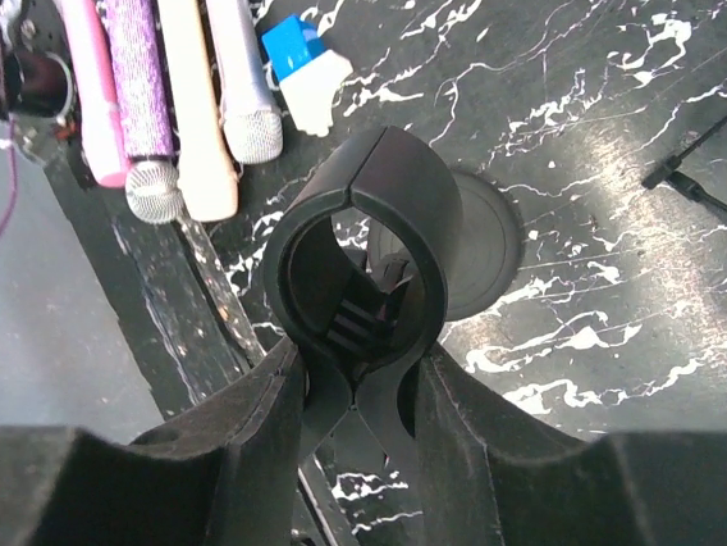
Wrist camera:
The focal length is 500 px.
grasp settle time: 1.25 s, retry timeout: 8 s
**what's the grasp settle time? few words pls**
1.25 s

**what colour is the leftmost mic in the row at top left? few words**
Pink

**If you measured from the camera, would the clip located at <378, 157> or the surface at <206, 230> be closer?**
the clip located at <378, 157>

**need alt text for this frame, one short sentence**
A black clip-like holder in front of a gripper, with a row of microphones on a marbled surface.

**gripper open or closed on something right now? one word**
Closed

